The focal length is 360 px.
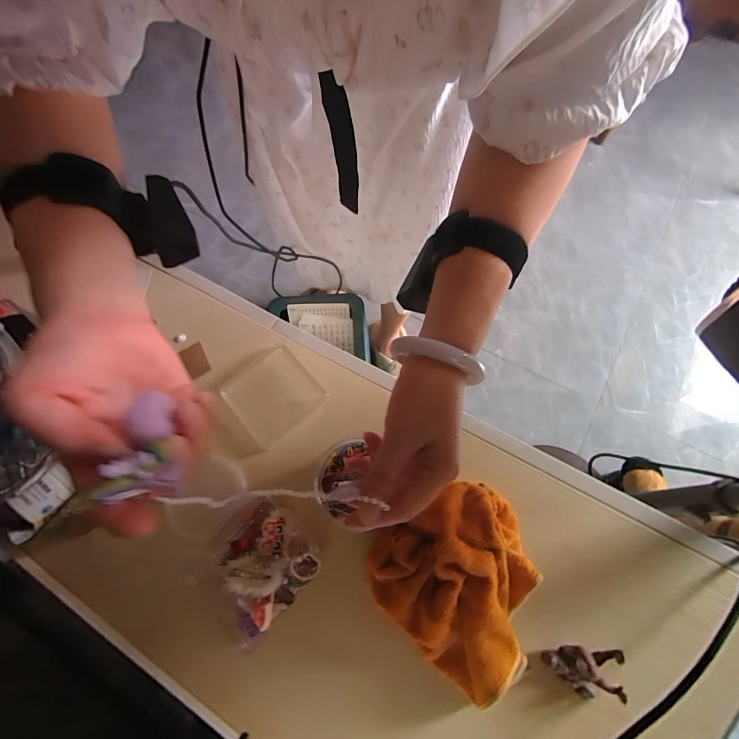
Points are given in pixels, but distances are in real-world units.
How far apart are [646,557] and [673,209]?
50.64 inches

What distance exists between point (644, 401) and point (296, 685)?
1017 millimetres

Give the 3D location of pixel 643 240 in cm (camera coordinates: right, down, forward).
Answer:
(86.1, -40.5, 112.0)

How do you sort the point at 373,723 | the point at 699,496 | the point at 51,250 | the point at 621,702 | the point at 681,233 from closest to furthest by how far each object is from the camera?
the point at 51,250
the point at 621,702
the point at 373,723
the point at 699,496
the point at 681,233

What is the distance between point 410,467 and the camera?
230mm

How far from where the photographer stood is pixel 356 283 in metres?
0.767

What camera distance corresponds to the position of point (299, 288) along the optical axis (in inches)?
45.92

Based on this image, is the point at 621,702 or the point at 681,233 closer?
the point at 621,702

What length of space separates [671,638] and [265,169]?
2.268 ft

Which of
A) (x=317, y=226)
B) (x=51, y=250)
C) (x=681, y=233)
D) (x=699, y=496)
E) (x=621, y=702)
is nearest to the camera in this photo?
(x=51, y=250)

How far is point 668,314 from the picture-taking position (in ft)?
3.402

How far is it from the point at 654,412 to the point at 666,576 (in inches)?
30.17

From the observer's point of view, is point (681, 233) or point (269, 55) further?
point (681, 233)

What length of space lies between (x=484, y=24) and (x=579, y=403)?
3.271 ft

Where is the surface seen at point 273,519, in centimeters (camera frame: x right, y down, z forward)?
(-9.5, 14.8, 35.3)

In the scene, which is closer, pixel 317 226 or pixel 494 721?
pixel 494 721

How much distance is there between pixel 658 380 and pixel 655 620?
0.868 metres

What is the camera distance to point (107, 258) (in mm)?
233

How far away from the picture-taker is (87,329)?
204 millimetres

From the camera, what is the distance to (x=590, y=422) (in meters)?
0.957

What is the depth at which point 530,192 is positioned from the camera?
241 mm

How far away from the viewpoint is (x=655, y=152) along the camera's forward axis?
1.210 meters

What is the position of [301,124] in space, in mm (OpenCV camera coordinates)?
(-79, -287, 417)
